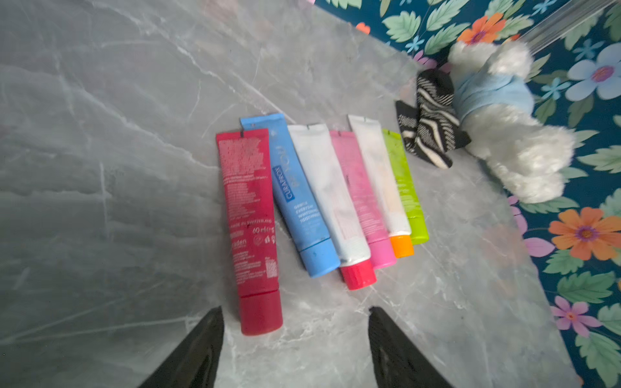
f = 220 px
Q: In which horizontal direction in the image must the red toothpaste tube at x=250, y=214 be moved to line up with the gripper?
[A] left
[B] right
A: [B]
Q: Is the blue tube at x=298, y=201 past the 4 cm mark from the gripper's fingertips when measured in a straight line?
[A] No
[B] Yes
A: [B]
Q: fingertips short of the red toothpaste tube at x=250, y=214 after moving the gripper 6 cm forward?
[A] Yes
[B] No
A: [A]
